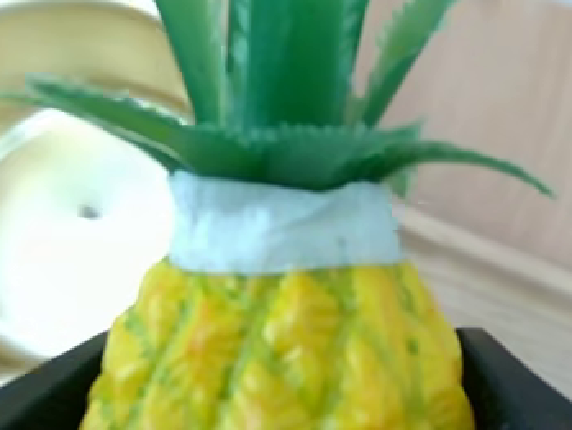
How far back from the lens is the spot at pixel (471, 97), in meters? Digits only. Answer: 0.301
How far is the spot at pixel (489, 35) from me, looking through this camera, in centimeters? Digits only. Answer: 31.1
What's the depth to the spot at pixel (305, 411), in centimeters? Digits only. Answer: 8.0
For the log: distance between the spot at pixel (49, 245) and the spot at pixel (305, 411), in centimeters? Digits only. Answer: 24.3
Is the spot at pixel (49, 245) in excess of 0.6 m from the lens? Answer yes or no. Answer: No.
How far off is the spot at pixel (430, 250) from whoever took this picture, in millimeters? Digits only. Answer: 267
